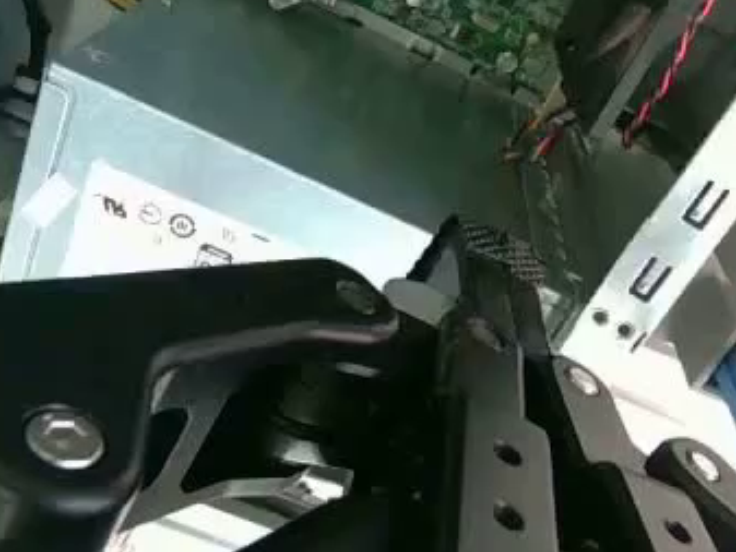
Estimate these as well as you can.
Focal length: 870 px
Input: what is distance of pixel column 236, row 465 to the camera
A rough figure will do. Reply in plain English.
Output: That's 106 millimetres.
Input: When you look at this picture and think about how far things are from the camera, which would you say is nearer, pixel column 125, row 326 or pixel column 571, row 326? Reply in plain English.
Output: Pixel column 125, row 326 is nearer the lens.
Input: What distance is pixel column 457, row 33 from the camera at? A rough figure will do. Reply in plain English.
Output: Approximately 331 millimetres.
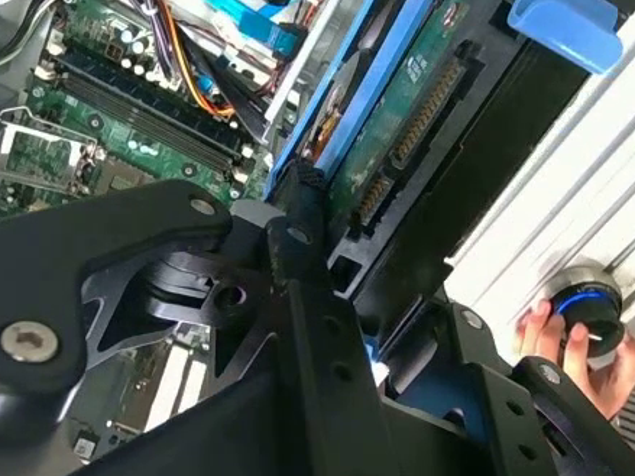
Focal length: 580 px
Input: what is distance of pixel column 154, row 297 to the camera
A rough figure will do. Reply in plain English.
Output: That's 105 millimetres.
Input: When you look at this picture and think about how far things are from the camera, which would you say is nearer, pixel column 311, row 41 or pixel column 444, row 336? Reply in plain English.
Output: Pixel column 444, row 336 is nearer the lens.
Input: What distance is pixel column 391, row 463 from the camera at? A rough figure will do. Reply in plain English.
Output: Approximately 69 millimetres.
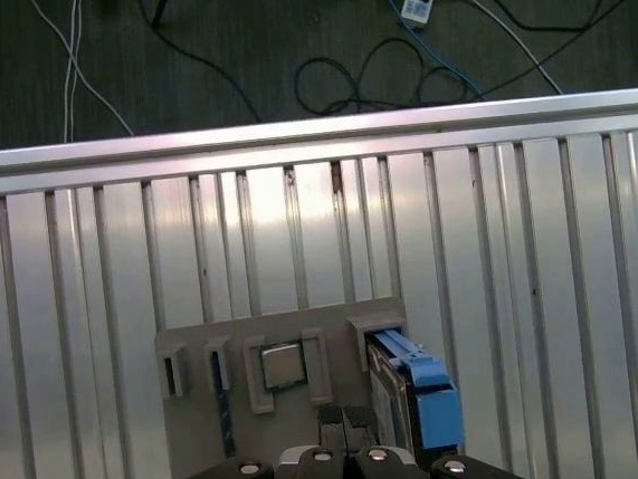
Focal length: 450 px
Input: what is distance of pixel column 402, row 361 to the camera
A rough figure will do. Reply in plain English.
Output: That's 235 millimetres.
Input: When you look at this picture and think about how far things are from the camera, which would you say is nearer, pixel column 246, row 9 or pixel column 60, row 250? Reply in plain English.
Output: Pixel column 60, row 250 is nearer the lens.
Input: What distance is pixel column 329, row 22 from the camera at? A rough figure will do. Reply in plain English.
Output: Approximately 1236 millimetres.
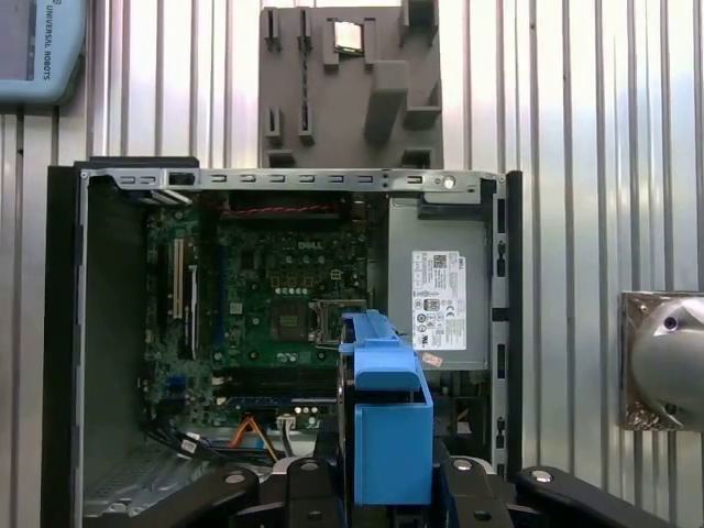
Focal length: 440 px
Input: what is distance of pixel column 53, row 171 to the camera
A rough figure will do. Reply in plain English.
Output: That's 324 millimetres.
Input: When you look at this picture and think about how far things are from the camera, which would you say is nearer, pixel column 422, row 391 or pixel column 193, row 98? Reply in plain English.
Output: Pixel column 422, row 391 is nearer the lens.
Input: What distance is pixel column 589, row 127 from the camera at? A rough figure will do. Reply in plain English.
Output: Approximately 514 millimetres.
